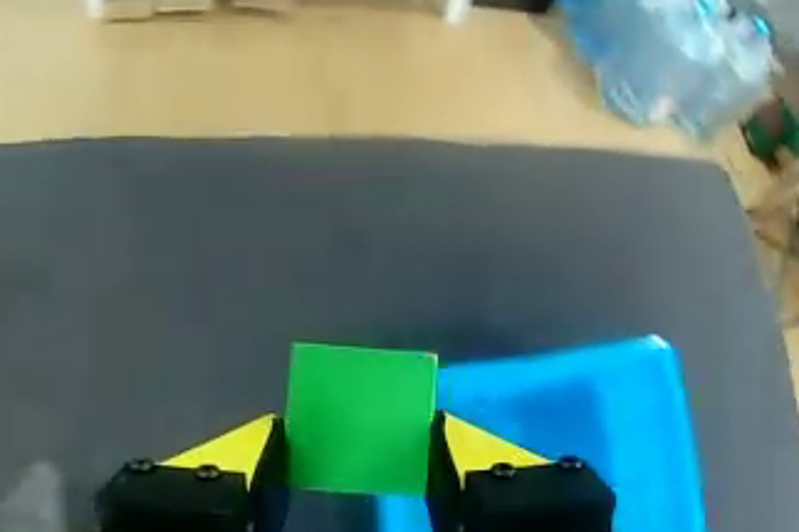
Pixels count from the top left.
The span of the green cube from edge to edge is 3.5 cm.
